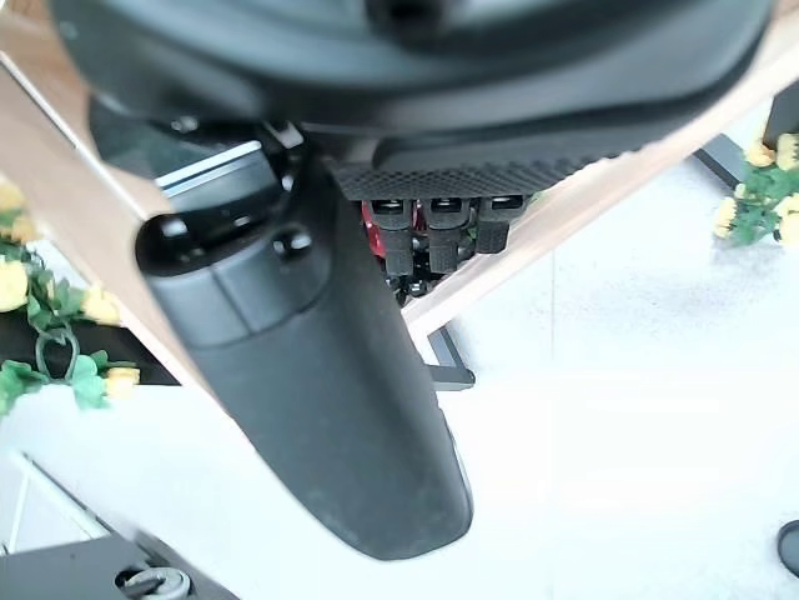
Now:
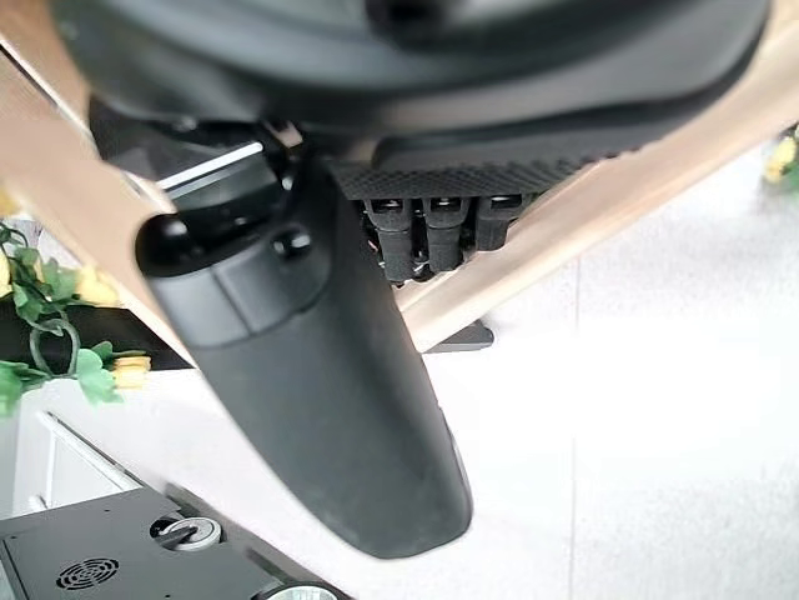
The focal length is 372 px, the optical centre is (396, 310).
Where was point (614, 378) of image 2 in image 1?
[589, 419]
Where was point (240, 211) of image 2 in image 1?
on the gripper
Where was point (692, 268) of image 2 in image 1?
[655, 314]
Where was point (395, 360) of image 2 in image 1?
on the gripper
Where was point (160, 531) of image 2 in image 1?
[126, 581]
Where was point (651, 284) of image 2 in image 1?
[618, 329]
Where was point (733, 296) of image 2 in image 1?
[694, 341]
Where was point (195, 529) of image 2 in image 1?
[162, 580]
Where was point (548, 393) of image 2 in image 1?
[526, 434]
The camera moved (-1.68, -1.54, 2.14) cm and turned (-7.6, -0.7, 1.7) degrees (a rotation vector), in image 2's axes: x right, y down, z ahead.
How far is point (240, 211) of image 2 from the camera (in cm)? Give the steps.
Match in image 1: it moves with the camera, so can't triangulate
Estimated depth ≈ 5.3 cm
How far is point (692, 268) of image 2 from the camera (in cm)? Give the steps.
Match in image 1: (655, 314)
Lens distortion: small
With the camera's turn undone = (655, 314) rotated by (7.6, 0.7, -1.7) degrees = (663, 256)
Parallax in x = 663 - 692 = -29 px
Pixels from centre = 663 - 396 = 267 px
Depth = (focal length * move right - pixels from centre * move ahead) / parallax = (372 * (-1.68) - 267 * 2.14) / (-29) = (-624.96 - 571.38) / (-29) = -1196.34 / (-29) = 41.3 cm
